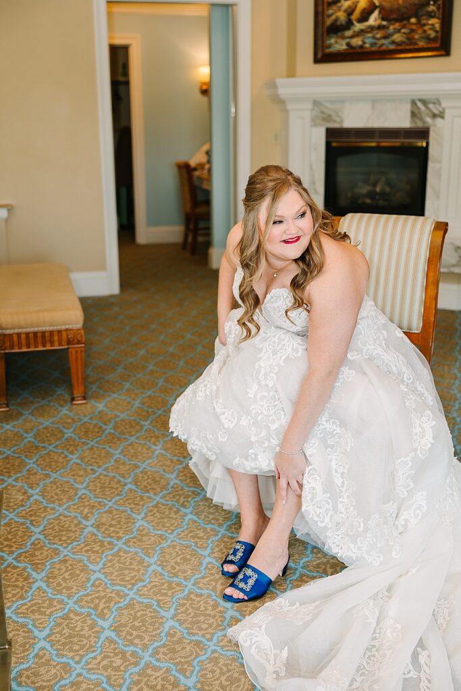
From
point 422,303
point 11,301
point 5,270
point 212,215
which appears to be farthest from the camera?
point 212,215

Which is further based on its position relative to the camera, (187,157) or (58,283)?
(187,157)

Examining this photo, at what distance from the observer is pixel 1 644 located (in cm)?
165

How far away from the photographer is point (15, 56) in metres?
5.38

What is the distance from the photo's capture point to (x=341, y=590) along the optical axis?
2.07m

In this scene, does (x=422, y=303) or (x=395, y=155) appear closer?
(x=422, y=303)

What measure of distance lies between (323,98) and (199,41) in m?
2.92

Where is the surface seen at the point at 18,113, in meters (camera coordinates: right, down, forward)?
(-1.57, -1.72, 5.50)

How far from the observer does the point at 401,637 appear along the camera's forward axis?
186 centimetres

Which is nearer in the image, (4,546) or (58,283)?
(4,546)

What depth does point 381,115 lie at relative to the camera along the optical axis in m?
5.43

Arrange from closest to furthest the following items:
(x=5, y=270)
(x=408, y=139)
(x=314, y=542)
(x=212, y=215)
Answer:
(x=314, y=542) < (x=5, y=270) < (x=408, y=139) < (x=212, y=215)

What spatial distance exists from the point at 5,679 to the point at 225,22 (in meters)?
5.87

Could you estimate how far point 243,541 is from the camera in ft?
7.95

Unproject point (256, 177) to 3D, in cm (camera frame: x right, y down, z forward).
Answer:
(7, -48, 214)

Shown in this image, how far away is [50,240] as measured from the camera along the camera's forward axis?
580 cm

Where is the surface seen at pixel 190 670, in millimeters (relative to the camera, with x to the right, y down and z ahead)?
(-104, 852, 1947)

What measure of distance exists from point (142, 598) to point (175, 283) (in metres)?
4.38

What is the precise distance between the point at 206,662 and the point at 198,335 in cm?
313

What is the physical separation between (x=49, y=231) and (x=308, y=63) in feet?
7.72

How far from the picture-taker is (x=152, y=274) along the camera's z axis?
22.1ft

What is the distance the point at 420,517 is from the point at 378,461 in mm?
195

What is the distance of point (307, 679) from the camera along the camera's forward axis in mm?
1785
